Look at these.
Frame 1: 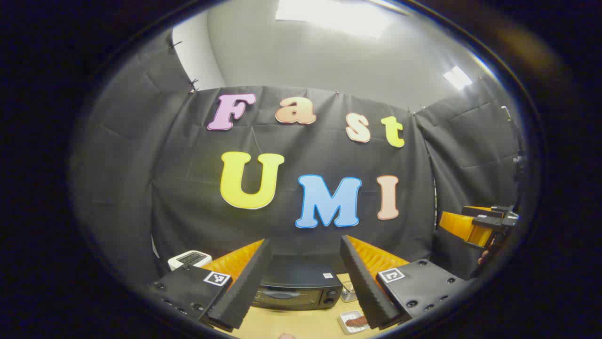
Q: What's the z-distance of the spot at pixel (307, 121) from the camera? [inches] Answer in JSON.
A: {"result_in": 34.5}
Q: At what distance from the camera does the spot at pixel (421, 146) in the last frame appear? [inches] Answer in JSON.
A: {"result_in": 34.8}
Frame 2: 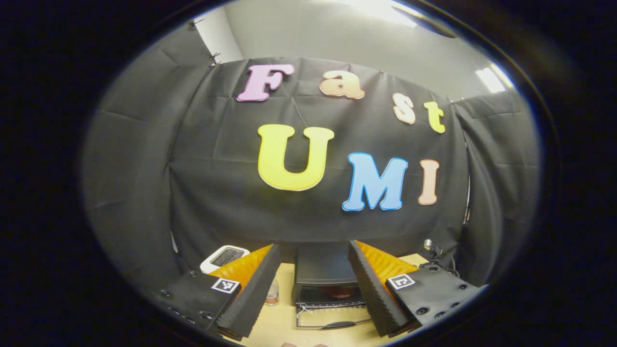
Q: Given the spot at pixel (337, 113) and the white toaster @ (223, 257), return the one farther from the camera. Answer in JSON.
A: {"result": "spot at pixel (337, 113)"}
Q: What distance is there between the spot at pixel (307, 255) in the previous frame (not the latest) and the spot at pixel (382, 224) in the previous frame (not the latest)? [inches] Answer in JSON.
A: {"result_in": 19.2}
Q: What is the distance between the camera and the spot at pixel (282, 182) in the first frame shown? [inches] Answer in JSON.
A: {"result_in": 30.3}
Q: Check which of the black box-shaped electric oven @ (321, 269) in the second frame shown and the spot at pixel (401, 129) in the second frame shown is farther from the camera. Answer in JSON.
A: {"result": "spot at pixel (401, 129) in the second frame shown"}
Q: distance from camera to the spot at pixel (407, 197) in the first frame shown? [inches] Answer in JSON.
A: {"result_in": 32.5}
